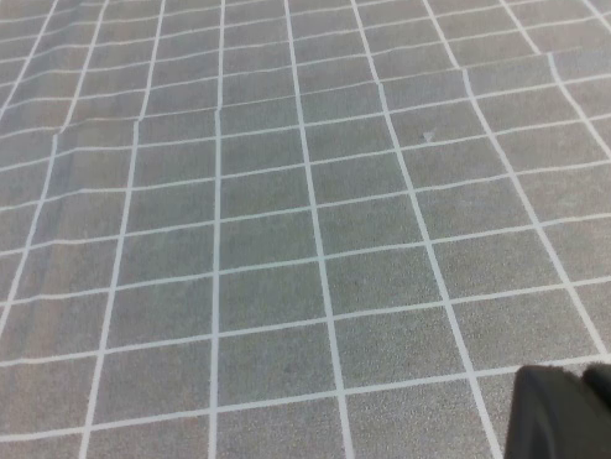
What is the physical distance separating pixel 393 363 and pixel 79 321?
14.2cm

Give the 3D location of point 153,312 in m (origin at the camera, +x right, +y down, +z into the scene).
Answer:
(-0.068, 0.037, 0.335)

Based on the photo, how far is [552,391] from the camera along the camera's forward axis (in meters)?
0.109

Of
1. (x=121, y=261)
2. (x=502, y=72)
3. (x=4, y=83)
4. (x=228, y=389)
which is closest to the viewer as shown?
(x=228, y=389)

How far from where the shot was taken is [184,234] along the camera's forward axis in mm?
376

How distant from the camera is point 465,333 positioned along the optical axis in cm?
30.8

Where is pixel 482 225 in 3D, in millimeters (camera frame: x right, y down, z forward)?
(84, -2, 361)

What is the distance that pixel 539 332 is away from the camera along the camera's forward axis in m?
0.305

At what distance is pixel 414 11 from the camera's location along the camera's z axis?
55.6cm

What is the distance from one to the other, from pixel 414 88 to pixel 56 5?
352 mm

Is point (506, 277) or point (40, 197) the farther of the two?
point (40, 197)

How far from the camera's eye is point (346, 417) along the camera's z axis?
11.03 inches

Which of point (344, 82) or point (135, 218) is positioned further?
point (344, 82)

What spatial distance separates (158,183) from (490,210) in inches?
6.97

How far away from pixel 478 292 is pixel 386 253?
0.047m

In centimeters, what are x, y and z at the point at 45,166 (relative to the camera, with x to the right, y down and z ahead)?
(-15.5, -3.7, 44.7)

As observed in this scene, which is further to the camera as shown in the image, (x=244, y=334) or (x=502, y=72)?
(x=502, y=72)

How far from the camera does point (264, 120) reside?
457 mm

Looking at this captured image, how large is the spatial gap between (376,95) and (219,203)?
133 mm

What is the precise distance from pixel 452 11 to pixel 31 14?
349mm

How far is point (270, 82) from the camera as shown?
50.3cm

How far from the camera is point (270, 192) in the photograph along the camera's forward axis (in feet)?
1.305

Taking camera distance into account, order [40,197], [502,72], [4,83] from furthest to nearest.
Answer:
[4,83] > [502,72] > [40,197]
